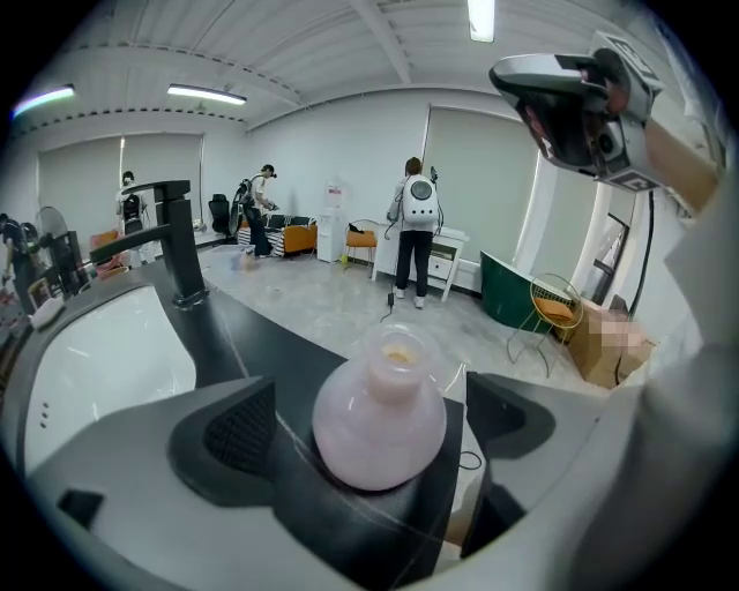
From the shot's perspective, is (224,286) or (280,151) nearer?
(224,286)

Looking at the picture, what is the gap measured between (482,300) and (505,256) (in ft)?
2.376

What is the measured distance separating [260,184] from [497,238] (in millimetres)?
3490

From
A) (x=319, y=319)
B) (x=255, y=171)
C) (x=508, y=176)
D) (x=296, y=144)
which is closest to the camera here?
(x=319, y=319)

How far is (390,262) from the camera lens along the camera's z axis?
2.134m

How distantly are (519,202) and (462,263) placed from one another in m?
1.191

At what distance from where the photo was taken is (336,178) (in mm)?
2299

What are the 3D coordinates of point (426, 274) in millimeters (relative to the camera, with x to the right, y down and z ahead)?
(559, -203, 1785)

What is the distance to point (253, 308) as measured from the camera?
1391 millimetres

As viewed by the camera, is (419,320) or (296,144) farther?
(296,144)

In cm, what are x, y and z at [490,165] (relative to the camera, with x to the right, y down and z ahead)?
(156.0, -171.5, 175.9)

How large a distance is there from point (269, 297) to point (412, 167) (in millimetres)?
1942

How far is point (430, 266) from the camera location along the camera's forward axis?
6.474ft

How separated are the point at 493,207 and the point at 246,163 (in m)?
5.016

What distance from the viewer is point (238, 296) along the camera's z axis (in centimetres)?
151.3

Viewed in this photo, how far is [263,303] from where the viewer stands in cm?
149.7

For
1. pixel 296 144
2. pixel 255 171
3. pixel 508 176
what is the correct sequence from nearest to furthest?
1. pixel 508 176
2. pixel 296 144
3. pixel 255 171

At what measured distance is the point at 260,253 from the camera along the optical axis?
2.585 metres

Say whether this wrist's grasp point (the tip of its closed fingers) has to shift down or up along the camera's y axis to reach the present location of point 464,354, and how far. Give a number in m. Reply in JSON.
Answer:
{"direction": "down", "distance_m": 0.446}

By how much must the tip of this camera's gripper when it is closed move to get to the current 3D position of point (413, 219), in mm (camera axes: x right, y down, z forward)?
(352, -711, 1357)

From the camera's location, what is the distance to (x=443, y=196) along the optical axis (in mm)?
2162

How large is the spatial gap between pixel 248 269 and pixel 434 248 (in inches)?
96.44

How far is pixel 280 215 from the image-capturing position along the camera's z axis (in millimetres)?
3078

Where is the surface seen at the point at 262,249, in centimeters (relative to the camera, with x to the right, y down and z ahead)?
(-184.5, -72.4, 257.0)

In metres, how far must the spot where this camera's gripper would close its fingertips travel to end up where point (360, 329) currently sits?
1.318

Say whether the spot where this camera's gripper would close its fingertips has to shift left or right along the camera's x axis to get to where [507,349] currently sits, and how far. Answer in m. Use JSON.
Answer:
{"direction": "right", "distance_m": 1.261}

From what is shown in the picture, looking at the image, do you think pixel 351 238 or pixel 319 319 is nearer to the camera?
pixel 319 319
